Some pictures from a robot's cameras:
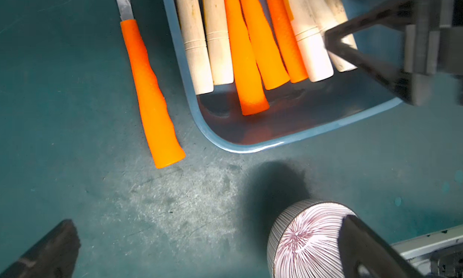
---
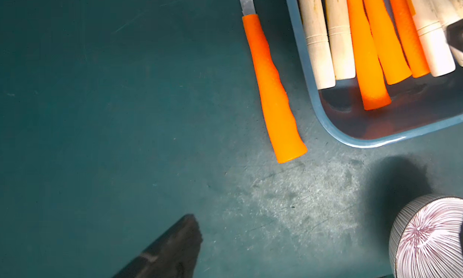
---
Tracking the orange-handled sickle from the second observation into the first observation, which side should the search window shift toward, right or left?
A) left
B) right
A
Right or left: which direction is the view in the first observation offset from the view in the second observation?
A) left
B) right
B
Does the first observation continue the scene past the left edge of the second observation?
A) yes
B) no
B
